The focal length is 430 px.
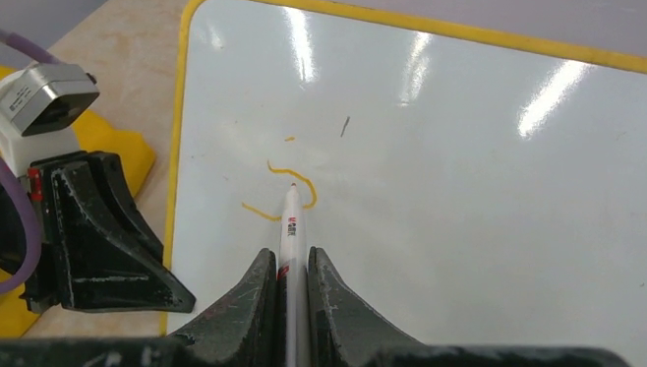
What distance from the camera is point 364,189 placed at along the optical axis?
0.745 ft

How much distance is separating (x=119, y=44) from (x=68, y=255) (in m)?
0.426

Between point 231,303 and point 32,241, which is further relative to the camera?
point 32,241

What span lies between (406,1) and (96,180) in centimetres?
43.9

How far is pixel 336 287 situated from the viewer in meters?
0.104

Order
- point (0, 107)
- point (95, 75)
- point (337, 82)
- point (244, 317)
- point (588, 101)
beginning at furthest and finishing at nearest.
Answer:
point (95, 75), point (0, 107), point (337, 82), point (588, 101), point (244, 317)

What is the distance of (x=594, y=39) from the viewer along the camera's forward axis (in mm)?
493

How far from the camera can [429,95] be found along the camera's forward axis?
20.5 cm

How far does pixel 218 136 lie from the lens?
245 millimetres

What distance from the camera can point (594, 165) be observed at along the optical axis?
0.192m

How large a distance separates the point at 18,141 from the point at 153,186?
0.657 ft

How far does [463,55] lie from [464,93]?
0.056ft

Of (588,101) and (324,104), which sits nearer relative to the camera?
(588,101)

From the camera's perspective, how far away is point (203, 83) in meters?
0.240

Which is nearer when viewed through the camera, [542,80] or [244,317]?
[244,317]

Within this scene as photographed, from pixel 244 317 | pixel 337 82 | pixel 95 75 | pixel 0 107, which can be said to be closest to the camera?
pixel 244 317

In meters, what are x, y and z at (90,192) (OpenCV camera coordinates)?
(-0.151, 0.006, 0.269)

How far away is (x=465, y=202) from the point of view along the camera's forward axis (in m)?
0.212

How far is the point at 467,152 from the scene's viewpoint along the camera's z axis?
8.13 inches

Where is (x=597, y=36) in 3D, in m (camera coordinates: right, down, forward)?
(0.307, -0.164, 0.490)

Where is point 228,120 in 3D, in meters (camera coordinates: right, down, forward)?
(-0.054, -0.036, 0.241)

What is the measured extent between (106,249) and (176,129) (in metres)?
0.094

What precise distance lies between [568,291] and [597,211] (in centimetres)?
4.2
